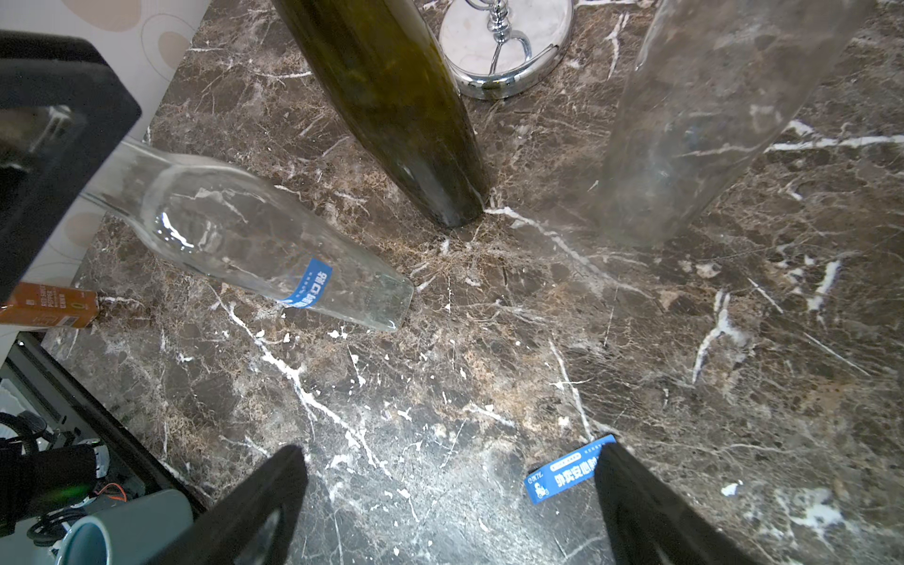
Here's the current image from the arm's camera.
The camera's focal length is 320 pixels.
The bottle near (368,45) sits 16.6 cm from the gripper's fingertips.
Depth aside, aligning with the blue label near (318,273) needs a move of 8.6 cm left and 0.1 cm up.
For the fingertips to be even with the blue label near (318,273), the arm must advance 12.0 cm.
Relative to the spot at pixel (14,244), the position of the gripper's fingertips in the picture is lower.
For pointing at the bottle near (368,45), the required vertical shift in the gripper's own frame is up.
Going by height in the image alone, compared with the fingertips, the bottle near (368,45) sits higher.
